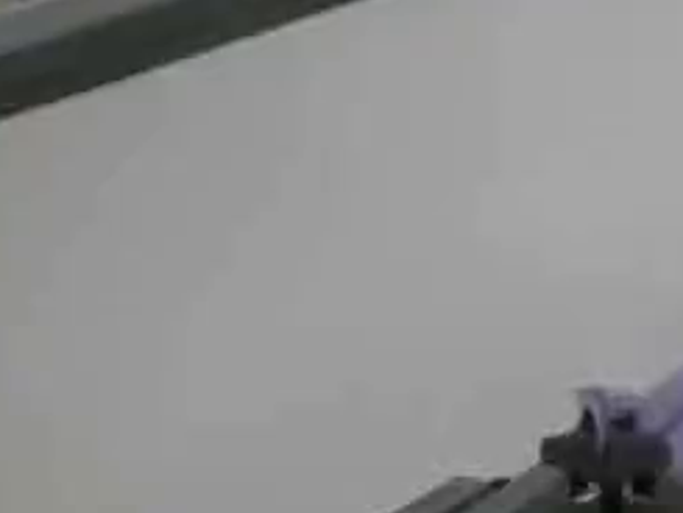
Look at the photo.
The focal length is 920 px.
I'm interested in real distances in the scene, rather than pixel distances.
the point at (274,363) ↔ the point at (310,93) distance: 21.4 centimeters
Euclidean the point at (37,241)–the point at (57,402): 12.4 centimeters
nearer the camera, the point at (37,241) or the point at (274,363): The point at (274,363)
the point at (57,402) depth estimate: 40.8 centimeters
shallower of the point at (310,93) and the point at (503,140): The point at (503,140)
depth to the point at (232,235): 46.5 centimeters
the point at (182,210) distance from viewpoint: 49.1 centimeters
